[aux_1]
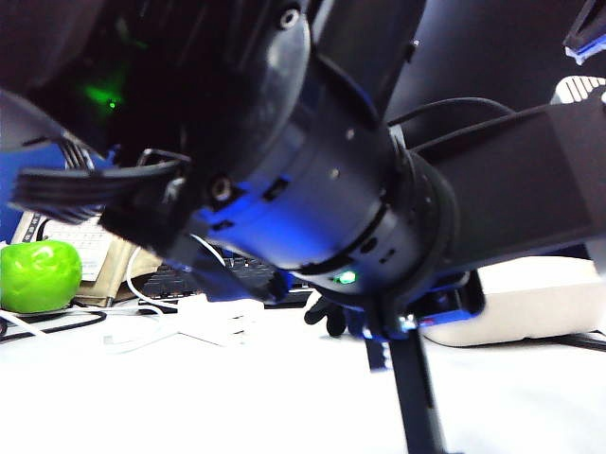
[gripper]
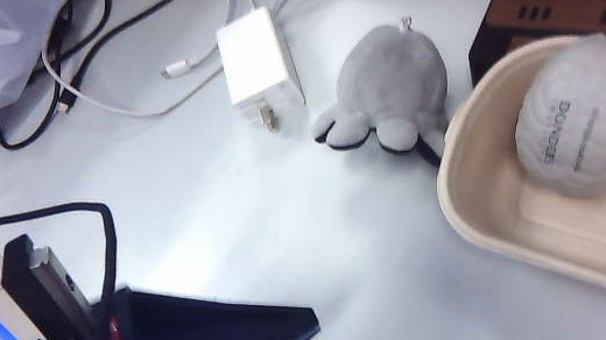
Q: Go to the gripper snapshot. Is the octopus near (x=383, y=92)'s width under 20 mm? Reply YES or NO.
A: NO
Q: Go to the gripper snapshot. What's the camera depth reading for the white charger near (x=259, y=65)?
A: Estimated at 354 mm.
